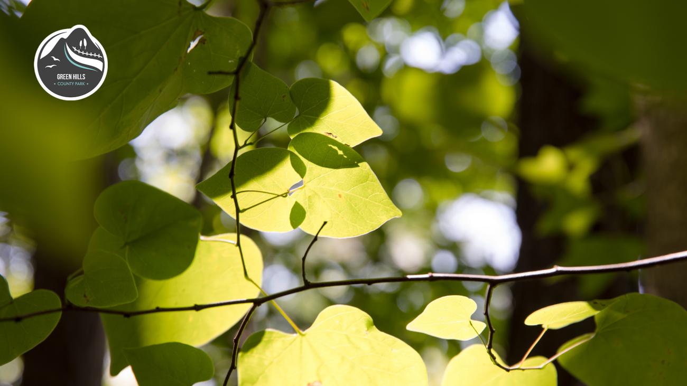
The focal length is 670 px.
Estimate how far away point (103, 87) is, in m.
0.280
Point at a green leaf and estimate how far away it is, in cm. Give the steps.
Position in the image: (187, 291)
Opposite edges: (110, 349), (260, 255)
Apparent size = sqrt((260 - 110)**2 + (349 - 255)**2) = 177 px
Actual size ~ 9.4 cm
Distance = focal length * actual size / apparent size = 670 * 9.4 / 177 = 35.6 cm
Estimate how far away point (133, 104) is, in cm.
28.7
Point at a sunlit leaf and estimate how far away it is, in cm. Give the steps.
Position in the image: (330, 355)
Opposite edges: (240, 355), (418, 355)
Apparent size = 418 - 240 = 178 px
Actual size ~ 8.6 cm
Distance = focal length * actual size / apparent size = 670 * 8.6 / 178 = 32.4 cm
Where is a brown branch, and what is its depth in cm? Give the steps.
Position in the image: (306, 254)
Opposite edges: (303, 284), (322, 223)
Apparent size = sqrt((322 - 303)**2 + (284 - 223)**2) = 64 px
Actual size ~ 2.9 cm
Distance = focal length * actual size / apparent size = 670 * 2.9 / 64 = 30.4 cm
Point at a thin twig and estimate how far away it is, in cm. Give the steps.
Position in the image: (238, 341)
Opposite edges: (224, 385), (253, 303)
Apparent size = sqrt((253 - 224)**2 + (385 - 303)**2) = 87 px
Actual size ~ 4.0 cm
Distance = focal length * actual size / apparent size = 670 * 4.0 / 87 = 30.8 cm
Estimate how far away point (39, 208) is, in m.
0.153
